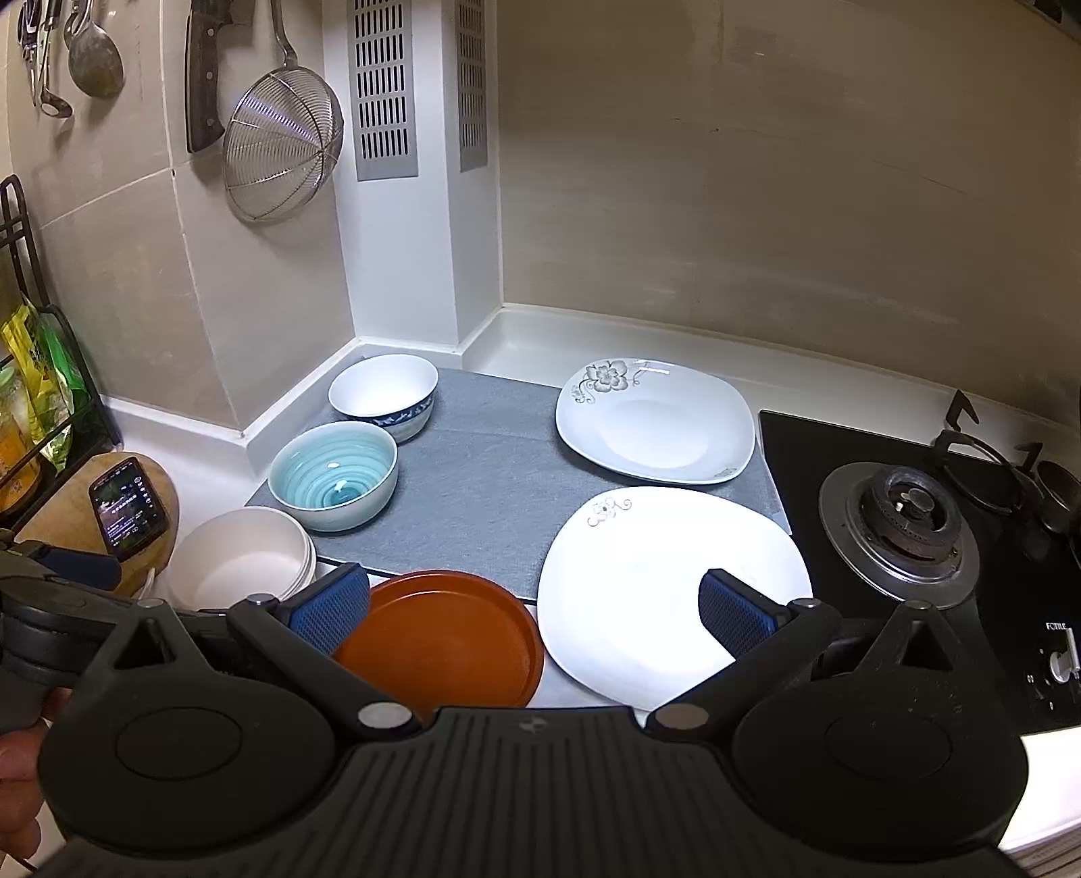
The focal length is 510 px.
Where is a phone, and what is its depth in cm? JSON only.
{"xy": [129, 513], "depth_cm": 39.4}
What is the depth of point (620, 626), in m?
0.352
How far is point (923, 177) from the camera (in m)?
0.440
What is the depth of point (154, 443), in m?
0.510
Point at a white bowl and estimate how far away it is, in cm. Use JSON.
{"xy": [388, 392], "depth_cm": 55.2}
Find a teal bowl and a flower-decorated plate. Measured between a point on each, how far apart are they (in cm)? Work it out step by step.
Teal bowl: at (336, 477), depth ≈ 47.0 cm
Flower-decorated plate: at (647, 419), depth ≈ 56.6 cm
Offset in the image plane ≈ 32.9 cm
Depth offset = 56.6 − 47.0 = 9.6 cm
Distance = √(offset in the image plane² + depth offset²) = √(32.9² + 9.6²) = 34.3 cm
